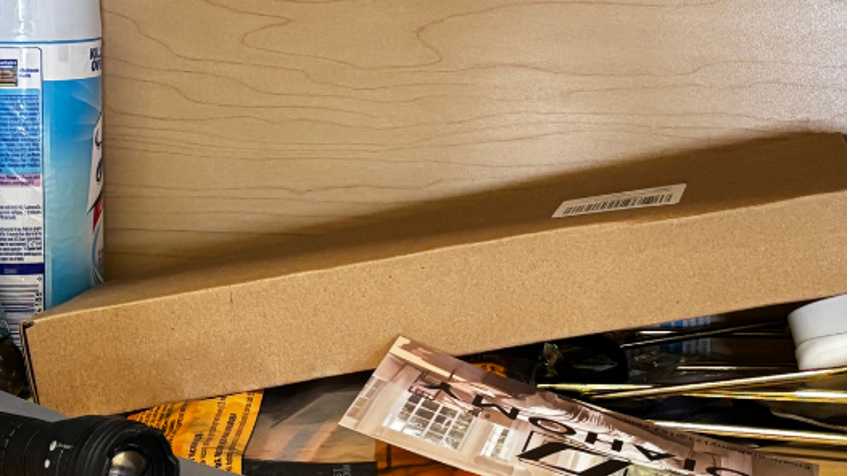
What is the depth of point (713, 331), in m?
0.82
